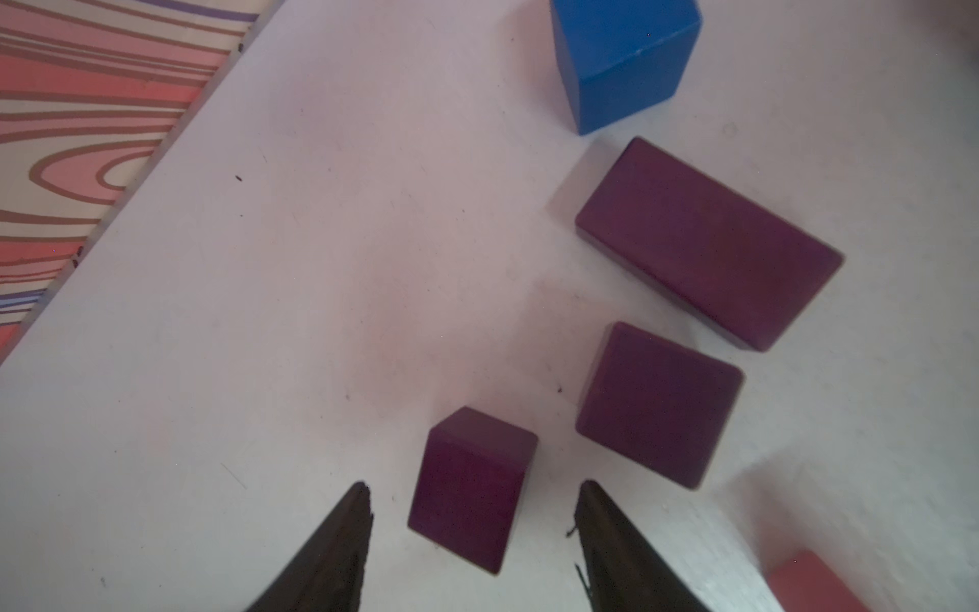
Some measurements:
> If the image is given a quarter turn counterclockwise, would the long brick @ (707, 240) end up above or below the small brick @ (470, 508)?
above
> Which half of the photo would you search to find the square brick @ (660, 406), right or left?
right
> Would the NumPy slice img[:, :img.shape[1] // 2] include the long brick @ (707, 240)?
no
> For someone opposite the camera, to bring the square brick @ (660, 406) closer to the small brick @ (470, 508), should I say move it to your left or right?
right
